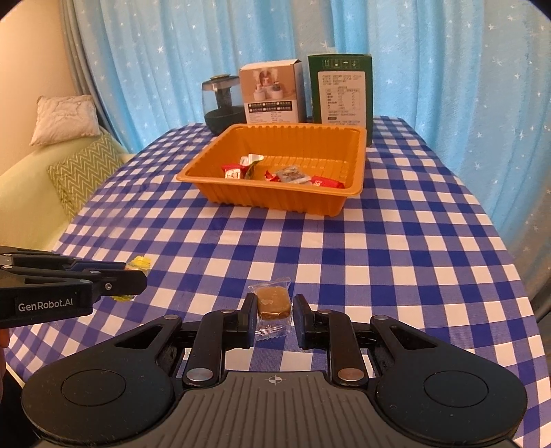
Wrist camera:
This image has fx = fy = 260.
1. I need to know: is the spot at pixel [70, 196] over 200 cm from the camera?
no
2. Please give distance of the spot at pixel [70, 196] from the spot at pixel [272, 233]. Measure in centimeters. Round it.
123
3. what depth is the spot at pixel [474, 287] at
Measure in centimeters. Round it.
23
